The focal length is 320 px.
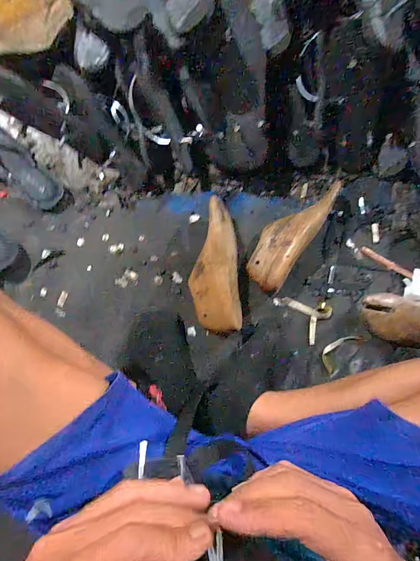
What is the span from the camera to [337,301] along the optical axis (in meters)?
0.597

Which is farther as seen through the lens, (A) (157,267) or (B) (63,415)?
(A) (157,267)

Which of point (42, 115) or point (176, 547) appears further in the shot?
point (42, 115)

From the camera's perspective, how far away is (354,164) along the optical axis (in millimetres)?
600

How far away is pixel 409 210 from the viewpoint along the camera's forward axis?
597 millimetres

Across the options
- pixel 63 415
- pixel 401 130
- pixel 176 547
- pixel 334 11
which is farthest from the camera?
pixel 401 130

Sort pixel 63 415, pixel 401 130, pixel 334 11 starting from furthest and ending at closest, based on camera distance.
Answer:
pixel 401 130, pixel 334 11, pixel 63 415

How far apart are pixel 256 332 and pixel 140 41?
51.9 cm

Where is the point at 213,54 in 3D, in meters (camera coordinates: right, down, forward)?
(0.005, -0.374, 0.529)

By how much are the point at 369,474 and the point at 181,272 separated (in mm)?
403

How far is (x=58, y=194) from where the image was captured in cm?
59.1

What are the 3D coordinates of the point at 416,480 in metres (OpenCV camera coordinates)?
(0.225, 0.218, 0.348)

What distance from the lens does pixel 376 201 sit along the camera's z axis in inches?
23.93

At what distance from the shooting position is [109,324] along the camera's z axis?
1.888 ft

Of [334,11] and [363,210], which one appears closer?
[334,11]

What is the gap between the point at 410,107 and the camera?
55.2 cm

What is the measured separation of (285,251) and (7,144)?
54.0 cm

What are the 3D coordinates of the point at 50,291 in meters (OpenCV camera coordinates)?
(-0.283, 0.020, 0.568)

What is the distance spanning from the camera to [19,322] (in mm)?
355

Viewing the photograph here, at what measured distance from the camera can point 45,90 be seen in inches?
21.99

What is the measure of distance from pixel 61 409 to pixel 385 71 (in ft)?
2.301

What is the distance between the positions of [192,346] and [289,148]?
412 mm

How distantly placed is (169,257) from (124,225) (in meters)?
0.101
